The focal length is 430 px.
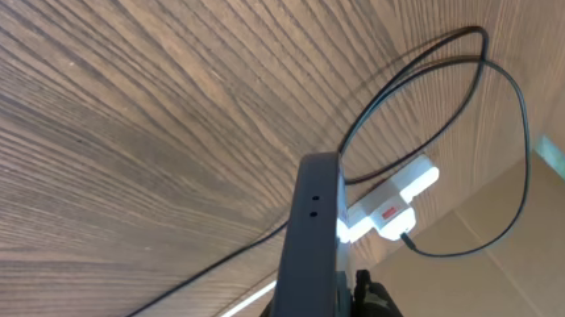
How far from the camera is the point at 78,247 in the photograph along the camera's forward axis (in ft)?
1.046

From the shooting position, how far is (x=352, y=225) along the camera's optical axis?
52.5cm

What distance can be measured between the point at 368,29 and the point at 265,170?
0.473 feet

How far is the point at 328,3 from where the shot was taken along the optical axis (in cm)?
24.9

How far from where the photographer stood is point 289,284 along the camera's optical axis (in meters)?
0.071

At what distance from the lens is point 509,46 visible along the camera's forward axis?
1.346ft

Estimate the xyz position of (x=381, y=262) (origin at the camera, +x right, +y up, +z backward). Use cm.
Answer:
(20.9, -21.8, -88.4)

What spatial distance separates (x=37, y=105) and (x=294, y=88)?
14.9cm

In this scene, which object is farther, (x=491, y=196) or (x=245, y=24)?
(x=491, y=196)

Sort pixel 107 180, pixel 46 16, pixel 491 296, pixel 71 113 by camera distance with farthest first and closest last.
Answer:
pixel 491 296
pixel 107 180
pixel 71 113
pixel 46 16

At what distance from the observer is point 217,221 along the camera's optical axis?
0.391 m

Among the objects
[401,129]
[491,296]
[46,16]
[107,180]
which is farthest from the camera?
[491,296]

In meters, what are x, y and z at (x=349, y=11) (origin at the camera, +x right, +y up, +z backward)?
(0.043, 0.092, -0.263)

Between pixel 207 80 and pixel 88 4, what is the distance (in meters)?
0.077

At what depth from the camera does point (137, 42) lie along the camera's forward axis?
212 millimetres

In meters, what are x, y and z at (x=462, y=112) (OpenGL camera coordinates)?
(0.214, 0.054, -0.484)

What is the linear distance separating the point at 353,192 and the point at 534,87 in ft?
0.971

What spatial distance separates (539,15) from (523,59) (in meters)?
0.071

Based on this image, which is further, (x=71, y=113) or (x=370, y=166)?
(x=370, y=166)

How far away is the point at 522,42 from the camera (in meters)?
0.418

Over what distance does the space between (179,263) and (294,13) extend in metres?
0.273

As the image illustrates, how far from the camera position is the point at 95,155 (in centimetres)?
25.7
